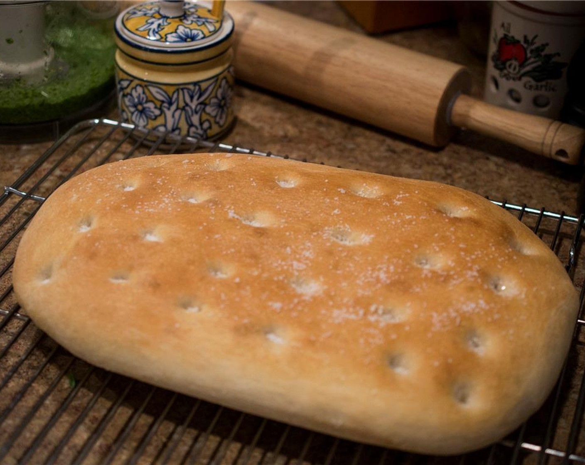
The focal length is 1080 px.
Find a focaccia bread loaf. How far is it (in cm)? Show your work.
Pixel: (304, 293)
Endpoints: (21, 244), (566, 342)
Apparent size = √((566 − 21)² + (342 − 244)²) = 554 px
Physical size ≈ 32.0 cm
Distance from the camera = focal length × physical size ÷ apparent size = 1080 × 32.0 ÷ 554 = 62.4 cm
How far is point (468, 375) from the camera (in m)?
0.596
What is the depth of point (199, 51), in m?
0.816
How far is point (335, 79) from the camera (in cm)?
89.3
